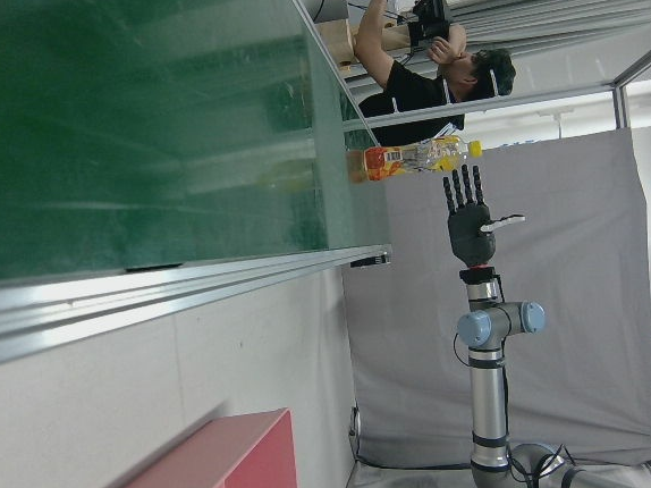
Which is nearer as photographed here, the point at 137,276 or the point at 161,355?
the point at 137,276

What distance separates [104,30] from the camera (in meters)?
0.182

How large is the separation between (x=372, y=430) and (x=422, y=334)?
14.29 inches

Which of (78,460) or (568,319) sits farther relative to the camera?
(568,319)

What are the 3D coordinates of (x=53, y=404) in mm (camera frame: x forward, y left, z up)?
(417, 218, -129)

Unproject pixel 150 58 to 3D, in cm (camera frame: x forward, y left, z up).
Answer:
(21.3, 7.2, 7.6)

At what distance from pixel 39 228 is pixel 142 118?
2.85 inches

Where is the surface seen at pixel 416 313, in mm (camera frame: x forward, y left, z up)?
(1721, -298, -228)

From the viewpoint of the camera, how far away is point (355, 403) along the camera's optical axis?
5.807 ft

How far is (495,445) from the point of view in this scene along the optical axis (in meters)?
1.223

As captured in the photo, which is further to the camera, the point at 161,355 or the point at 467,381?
the point at 467,381

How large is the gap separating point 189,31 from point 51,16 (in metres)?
0.109

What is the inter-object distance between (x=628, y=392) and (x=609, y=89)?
0.922m

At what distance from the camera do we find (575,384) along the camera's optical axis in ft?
5.345

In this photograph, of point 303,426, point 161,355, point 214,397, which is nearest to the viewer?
point 161,355

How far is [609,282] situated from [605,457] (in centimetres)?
53.7

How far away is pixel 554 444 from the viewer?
1645 millimetres

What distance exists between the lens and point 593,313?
161.7cm

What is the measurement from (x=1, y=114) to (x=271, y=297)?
87.3 centimetres

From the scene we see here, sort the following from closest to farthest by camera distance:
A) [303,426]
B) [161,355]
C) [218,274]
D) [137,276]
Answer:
[137,276]
[218,274]
[161,355]
[303,426]

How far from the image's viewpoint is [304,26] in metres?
0.555

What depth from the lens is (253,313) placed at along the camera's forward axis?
89.0 cm

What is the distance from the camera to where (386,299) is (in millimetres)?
1741
